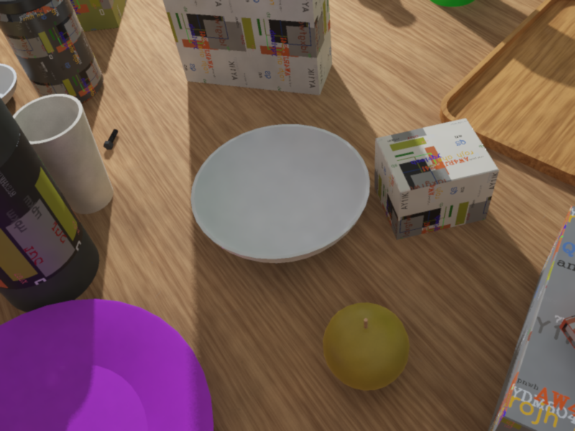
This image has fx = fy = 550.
1. What's the 3D distance the box @ <433, 178> to the bolt @ <111, 140>? (Unit: cm)
35.5
2. What's the camera depth reading for the box @ <433, 178>? (Unit: cm)
44.7
3. How far back from the lens is the cup @ <67, 150>? (Unit: cm)
48.1
4. whats closer to the camera the spot at <413, 16> or the spot at <389, 156>
spot at <389, 156>
